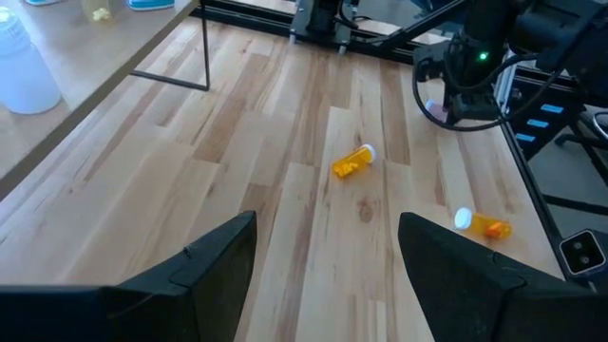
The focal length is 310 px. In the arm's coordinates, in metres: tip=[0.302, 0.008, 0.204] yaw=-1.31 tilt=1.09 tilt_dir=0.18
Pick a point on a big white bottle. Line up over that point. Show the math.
Big white bottle: at (30, 93)
Spot straight below the gripper: below the picture
Offset right in the picture ≈ -0.193 m
Offset up in the picture ≈ 0.121 m
Picture right, in the arm's axes = (cos(yaw), sin(yaw)) = (cos(-1.31), sin(-1.31)) = (0.258, -0.966)
Picture up, in the arm's axes = (-sin(yaw), cos(yaw)) = (0.966, 0.258)
Move = offset right × picture right + offset up × picture up = -0.193 × (0.258, -0.966) + 0.121 × (0.966, 0.258) = (0.067, 0.218) m
New position = tip + move = (0.302, 0.008) + (0.067, 0.218) = (0.369, 0.226) m
Length of the move = √(0.067² + 0.218²) = 0.228 m
Lined up to begin with (within 0.02 m)? 0.228 ≥ 0.02, so no
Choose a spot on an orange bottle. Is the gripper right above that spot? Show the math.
Orange bottle: at (362, 157)
Spot straight below the gripper: below the picture
Offset right in the picture ≈ 0.098 m
Offset up in the picture ≈ 0.247 m
Picture right, in the arm's axes = (cos(yaw), sin(yaw)) = (cos(-1.31), sin(-1.31)) = (0.258, -0.966)
Picture up, in the arm's axes = (-sin(yaw), cos(yaw)) = (0.966, 0.258)
Move = offset right × picture right + offset up × picture up = 0.098 × (0.258, -0.966) + 0.247 × (0.966, 0.258) = (0.264, -0.031) m
New position = tip + move = (0.302, 0.008) + (0.264, -0.031) = (0.566, -0.023) m
Length of the move = √(0.264² + (-0.031)²) = 0.266 m
Lined up (within 0.02 m)? 0.266 ≥ 0.02, so no
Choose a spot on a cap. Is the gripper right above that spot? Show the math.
Cap: at (463, 218)
Spot straight below the gripper: below the picture
Offset right in the picture ≈ 0.220 m
Offset up in the picture ≈ 0.161 m
Picture right, in the arm's axes = (cos(yaw), sin(yaw)) = (cos(-1.31), sin(-1.31)) = (0.258, -0.966)
Picture up, in the arm's axes = (-sin(yaw), cos(yaw)) = (0.966, 0.258)
Move = offset right × picture right + offset up × picture up = 0.220 × (0.258, -0.966) + 0.161 × (0.966, 0.258) = (0.212, -0.171) m
New position = tip + move = (0.302, 0.008) + (0.212, -0.171) = (0.514, -0.163) m
Length of the move = √(0.212² + (-0.171)²) = 0.272 m
Lined up (within 0.02 m)? 0.272 ≥ 0.02, so no
